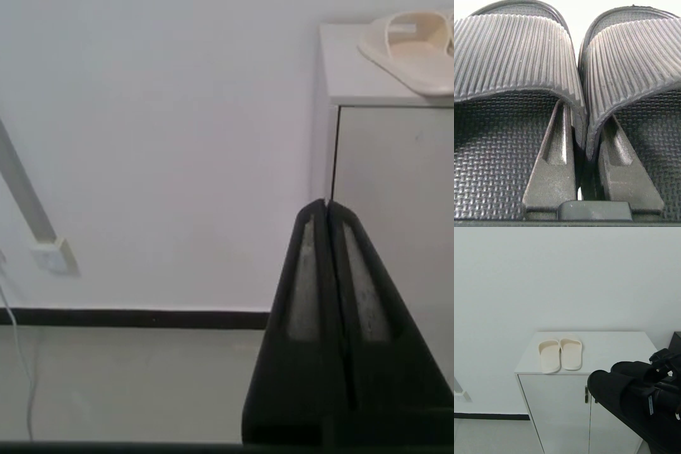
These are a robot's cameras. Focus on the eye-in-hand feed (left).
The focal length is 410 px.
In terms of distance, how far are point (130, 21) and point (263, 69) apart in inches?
7.63

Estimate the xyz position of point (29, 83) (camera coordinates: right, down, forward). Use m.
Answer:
(-0.293, -0.215, 0.666)

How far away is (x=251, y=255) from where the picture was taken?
2.747 feet

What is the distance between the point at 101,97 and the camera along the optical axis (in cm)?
66.4

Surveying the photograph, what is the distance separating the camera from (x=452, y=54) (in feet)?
1.246

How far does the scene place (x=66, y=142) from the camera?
0.721 metres

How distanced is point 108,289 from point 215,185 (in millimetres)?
381

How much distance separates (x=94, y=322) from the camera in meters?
1.010

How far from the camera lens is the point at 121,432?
2.779 feet

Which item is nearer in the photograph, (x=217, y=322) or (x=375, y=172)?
(x=375, y=172)

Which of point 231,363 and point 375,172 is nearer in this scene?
point 375,172

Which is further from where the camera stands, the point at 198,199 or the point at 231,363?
the point at 231,363

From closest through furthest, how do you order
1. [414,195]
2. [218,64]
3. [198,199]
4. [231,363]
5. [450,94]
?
[450,94] → [414,195] → [218,64] → [198,199] → [231,363]

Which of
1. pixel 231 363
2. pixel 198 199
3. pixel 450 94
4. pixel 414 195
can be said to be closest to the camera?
pixel 450 94

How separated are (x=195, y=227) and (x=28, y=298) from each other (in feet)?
1.504

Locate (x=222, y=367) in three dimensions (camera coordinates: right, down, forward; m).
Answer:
(-0.008, 0.314, 0.919)

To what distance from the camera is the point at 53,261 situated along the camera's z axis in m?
0.876

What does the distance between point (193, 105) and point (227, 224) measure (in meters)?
0.235

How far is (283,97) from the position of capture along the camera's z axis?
62.4cm

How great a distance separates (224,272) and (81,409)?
0.408 metres

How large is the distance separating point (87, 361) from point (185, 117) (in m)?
0.612

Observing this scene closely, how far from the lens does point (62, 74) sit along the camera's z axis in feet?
2.135

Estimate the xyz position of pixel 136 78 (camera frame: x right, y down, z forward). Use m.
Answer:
(-0.132, -0.221, 0.639)
